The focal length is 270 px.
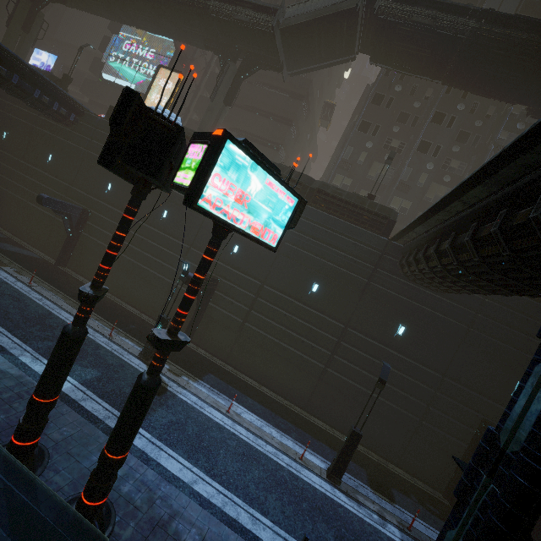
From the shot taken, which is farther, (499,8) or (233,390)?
(499,8)

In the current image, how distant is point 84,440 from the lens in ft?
27.7

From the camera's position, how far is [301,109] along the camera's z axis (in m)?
30.2

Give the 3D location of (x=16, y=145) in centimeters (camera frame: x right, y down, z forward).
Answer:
(-2217, -1088, 2361)

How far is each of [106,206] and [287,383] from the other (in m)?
18.8

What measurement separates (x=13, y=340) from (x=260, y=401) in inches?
471

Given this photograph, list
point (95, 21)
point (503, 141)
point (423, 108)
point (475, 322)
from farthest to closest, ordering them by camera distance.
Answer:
1. point (95, 21)
2. point (423, 108)
3. point (503, 141)
4. point (475, 322)

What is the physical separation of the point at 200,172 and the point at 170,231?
641 inches

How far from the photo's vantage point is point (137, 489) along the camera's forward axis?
7805 mm

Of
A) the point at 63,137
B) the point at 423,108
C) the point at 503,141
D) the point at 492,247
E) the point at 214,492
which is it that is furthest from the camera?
the point at 423,108

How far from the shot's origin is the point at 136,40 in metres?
34.2

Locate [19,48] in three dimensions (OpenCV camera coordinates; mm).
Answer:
(-27731, -24468, 29828)

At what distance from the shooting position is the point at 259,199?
231 inches

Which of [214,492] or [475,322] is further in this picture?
[475,322]

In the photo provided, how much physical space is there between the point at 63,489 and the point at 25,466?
111 cm

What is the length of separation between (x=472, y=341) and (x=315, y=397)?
9.64 metres

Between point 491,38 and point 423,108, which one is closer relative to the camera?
point 491,38

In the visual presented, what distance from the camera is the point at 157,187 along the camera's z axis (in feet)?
22.3

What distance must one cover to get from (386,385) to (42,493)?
15.7 meters

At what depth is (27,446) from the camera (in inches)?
268

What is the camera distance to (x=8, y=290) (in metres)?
14.5

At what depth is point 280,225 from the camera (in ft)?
21.4

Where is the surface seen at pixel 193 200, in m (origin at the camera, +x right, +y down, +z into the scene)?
(-1.39, -1.26, 4.87)
